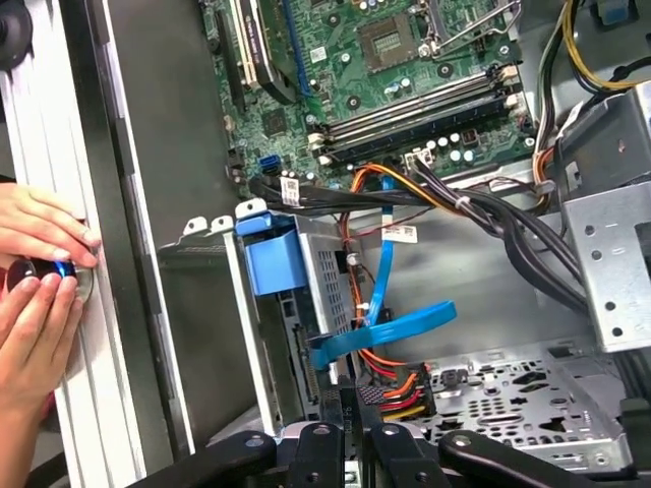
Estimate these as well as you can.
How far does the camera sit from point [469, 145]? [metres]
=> around 0.304 metres
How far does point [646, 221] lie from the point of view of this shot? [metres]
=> around 0.151 metres
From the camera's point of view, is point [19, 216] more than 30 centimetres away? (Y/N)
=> Y
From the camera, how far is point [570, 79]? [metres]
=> around 0.294 metres
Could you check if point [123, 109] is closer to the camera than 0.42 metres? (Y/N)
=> Y
